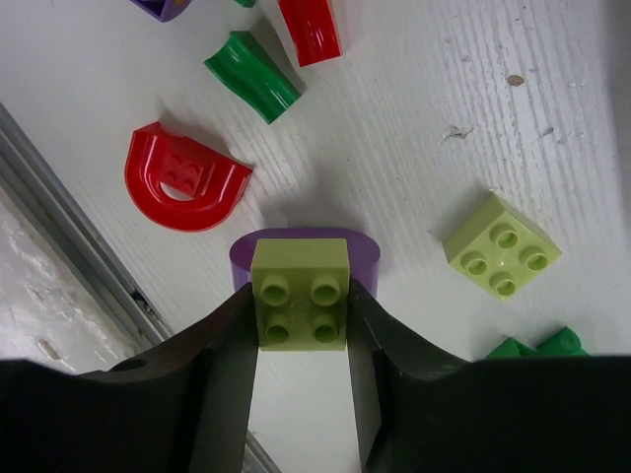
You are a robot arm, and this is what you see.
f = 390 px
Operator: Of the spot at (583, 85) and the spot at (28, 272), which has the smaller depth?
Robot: spot at (583, 85)
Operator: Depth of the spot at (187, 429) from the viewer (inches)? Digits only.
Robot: 2.5
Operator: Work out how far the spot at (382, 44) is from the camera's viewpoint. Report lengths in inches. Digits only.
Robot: 5.7
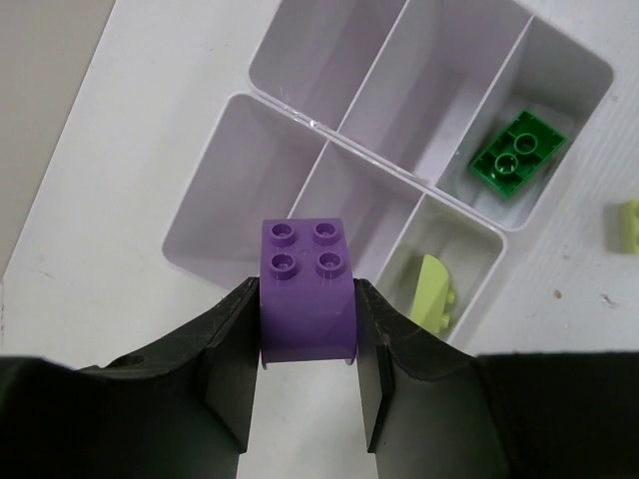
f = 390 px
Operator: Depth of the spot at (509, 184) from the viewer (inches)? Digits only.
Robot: 9.7
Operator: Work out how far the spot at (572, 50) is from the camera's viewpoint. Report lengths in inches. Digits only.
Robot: 7.5
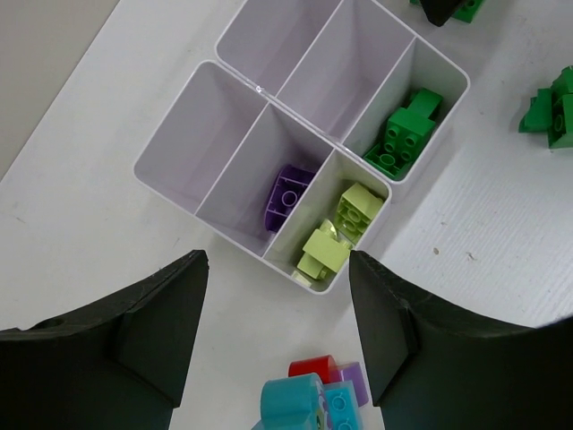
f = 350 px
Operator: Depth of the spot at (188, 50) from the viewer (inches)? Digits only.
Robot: 16.0
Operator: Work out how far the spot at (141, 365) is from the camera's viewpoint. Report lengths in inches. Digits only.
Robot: 3.4
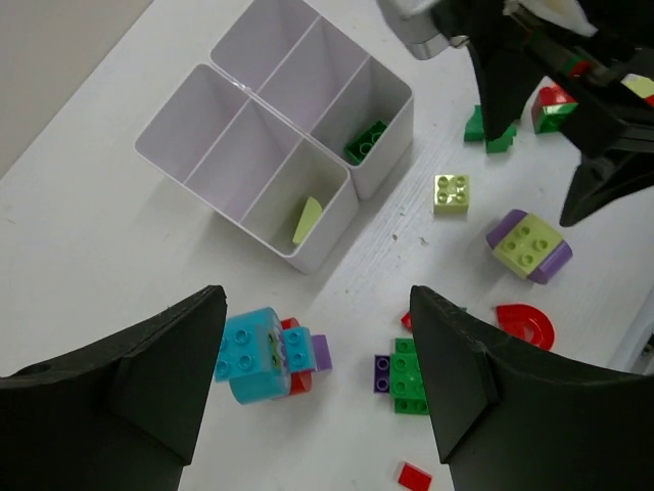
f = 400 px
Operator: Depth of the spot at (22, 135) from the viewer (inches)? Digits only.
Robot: 20.7
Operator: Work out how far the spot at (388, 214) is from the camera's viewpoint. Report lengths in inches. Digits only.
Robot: 15.8
